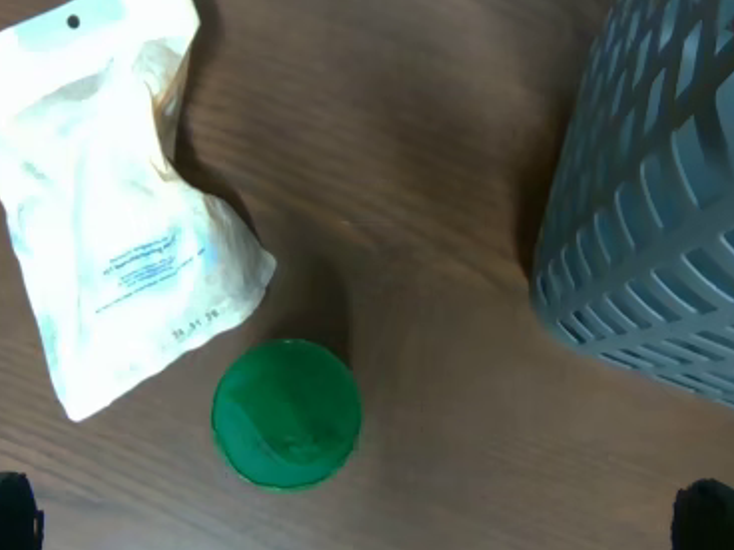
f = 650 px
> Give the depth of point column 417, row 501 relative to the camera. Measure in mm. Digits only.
354
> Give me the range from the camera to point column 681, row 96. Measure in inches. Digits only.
7.6
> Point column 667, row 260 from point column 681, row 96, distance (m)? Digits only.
0.054
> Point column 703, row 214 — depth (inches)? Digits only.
7.3
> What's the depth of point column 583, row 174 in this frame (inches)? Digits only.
11.6
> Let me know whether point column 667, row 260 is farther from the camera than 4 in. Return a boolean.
True
